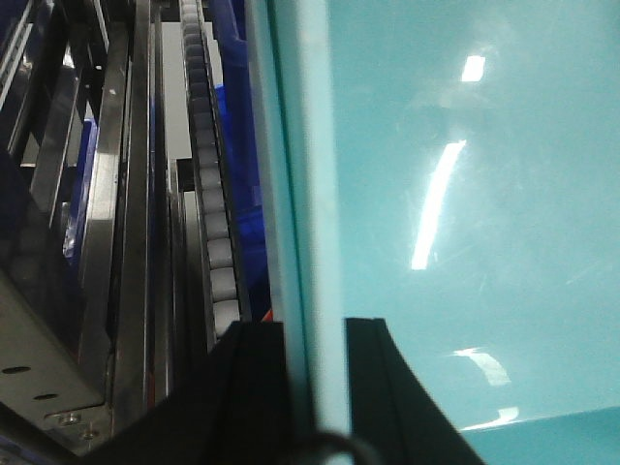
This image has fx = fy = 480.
What distance is the point at 600,376 from the camera at?
Answer: 20.7 centimetres
What distance is the point at 493,254 from the camera at?
Answer: 19.3 centimetres
What distance is the point at 314,251 from the camera at?
Answer: 7.7 centimetres
